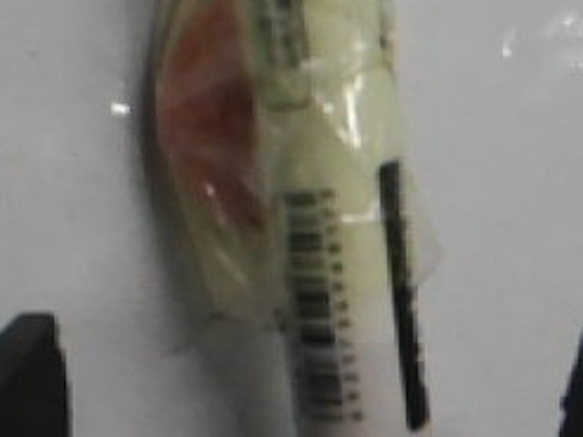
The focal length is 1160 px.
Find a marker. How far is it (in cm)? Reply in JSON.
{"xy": [319, 69], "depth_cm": 11.8}
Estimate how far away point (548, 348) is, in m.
0.15
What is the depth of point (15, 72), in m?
0.12
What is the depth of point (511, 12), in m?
0.14
